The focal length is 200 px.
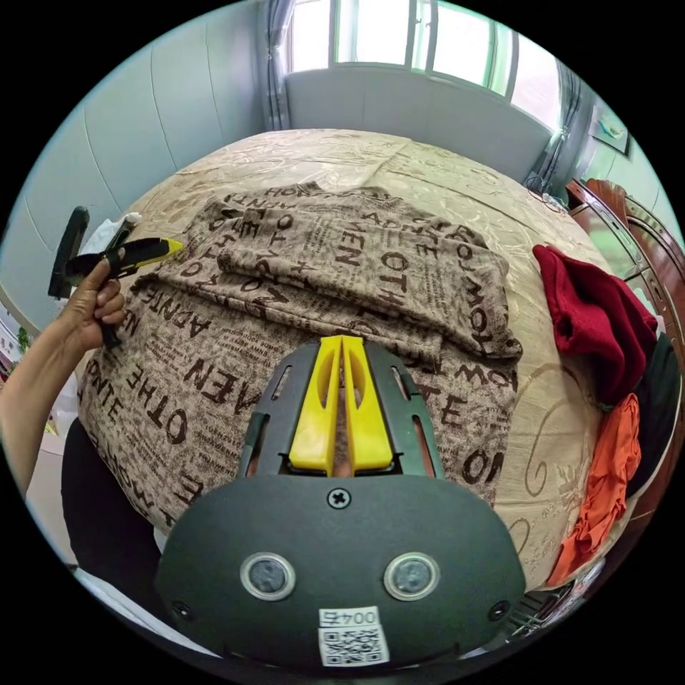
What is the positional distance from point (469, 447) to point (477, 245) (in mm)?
360

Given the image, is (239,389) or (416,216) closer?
(239,389)

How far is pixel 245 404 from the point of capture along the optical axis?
0.203m

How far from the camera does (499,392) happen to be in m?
0.218

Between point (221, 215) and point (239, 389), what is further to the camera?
point (221, 215)

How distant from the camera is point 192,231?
12.35 inches

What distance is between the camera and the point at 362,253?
0.294 m

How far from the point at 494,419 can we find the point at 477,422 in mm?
30

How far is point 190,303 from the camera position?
26.3cm

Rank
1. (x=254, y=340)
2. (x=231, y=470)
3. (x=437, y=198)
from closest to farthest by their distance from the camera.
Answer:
1. (x=231, y=470)
2. (x=254, y=340)
3. (x=437, y=198)

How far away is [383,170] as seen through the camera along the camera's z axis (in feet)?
1.677

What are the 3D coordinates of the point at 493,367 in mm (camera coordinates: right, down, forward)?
(211, 26, 238)

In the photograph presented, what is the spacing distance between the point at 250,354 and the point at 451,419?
0.833ft

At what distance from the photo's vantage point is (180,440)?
6.83 inches

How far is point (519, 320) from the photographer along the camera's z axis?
289mm

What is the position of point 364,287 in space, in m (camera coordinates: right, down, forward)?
(0.025, -0.081, 0.252)

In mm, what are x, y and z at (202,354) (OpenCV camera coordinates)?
(-191, 6, 226)

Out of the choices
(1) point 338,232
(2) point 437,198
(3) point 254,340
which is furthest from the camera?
(2) point 437,198

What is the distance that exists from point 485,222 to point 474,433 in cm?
56.4

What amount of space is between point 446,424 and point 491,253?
31.7cm

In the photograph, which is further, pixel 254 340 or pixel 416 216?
pixel 416 216

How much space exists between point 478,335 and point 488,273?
0.110 m

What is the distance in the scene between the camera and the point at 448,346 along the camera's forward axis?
252mm
